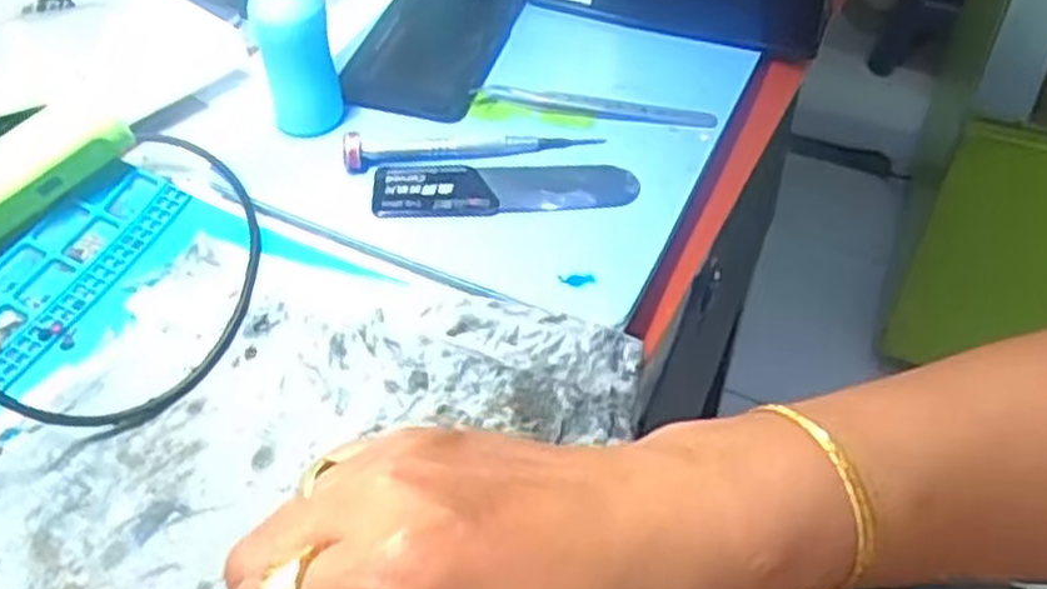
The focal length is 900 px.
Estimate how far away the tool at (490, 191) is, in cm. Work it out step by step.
Opposite edges: (371, 191), (640, 190)
Actual size across the line of sight ≈ 12.3 cm
Size in pixels = √((640 - 371)² + (191 - 190)²) = 269 px
Distance from the camera = focal length × actual size / size in pixels = 900 × 12.3 / 269 = 41.2 cm
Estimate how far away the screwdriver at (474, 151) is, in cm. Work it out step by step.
Opposite edges: (343, 141), (602, 141)
Actual size across the line of sight ≈ 12.3 cm
Size in pixels = 602 - 343 = 259 px
Distance from the camera = focal length × actual size / size in pixels = 900 × 12.3 / 259 = 42.7 cm
